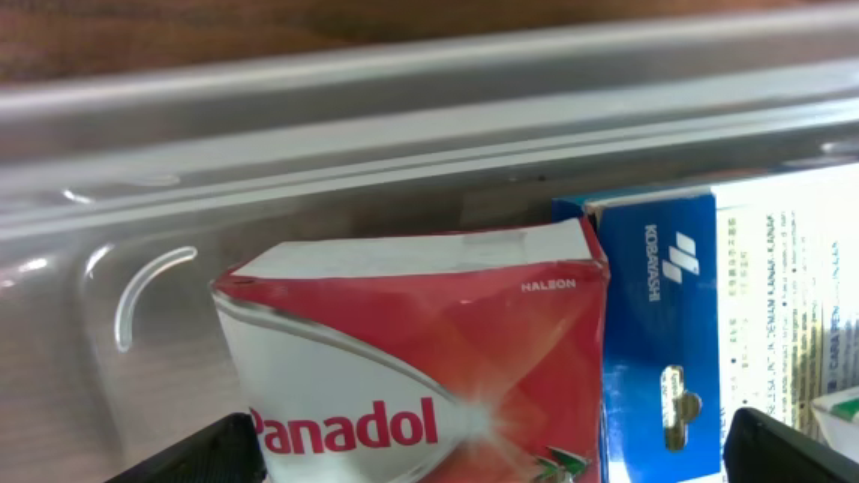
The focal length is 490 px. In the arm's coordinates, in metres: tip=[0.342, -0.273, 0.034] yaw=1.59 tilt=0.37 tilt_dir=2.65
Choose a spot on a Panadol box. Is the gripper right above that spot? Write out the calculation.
Panadol box: at (422, 371)
Where the gripper would land: (476, 437)
Error right in the image: about -0.012 m
Error up in the image: about 0.020 m
Image right, in the arm's axes = (cos(yaw), sin(yaw)) = (cos(1.59), sin(1.59)) = (-0.019, 1.000)
Image up, in the arm's axes = (-sin(yaw), cos(yaw)) = (-1.000, -0.019)
Move = error right * image right + error up * image up = -0.012 * (-0.019, 1.000) + 0.020 * (-1.000, -0.019) = (-0.020, -0.012) m
Goal = tip + move = (0.342, -0.273) + (-0.020, -0.012) = (0.322, -0.285) m
Distance to move = sqrt((-0.020)^2 + (-0.012)^2) = 0.023 m
Lined up (within 0.02 m)? 0.023 >= 0.02, so no
